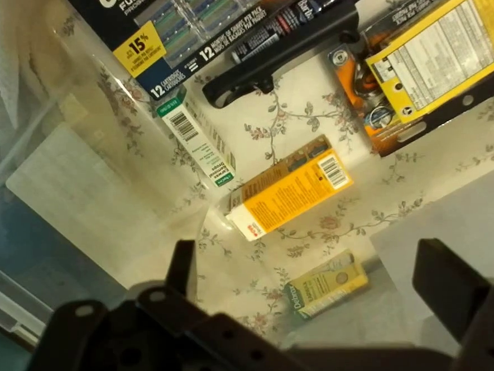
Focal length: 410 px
Q: Which 3D move takes the white-green box at (198, 142) to the dark cartridge pack at (173, 39), stated as camera left/right, up/down and forward/back distances? Report lengths in cm.
A: left 2.2; up 9.4; back 2.3
Q: For the dark cartridge pack, the stationary target, which direction must the paler yellow-green box at (326, 283) be moved horizontally in the image?
A: left
Q: To land on the dark cartridge pack, should the paler yellow-green box at (326, 283) move up or down on screen?
A: up
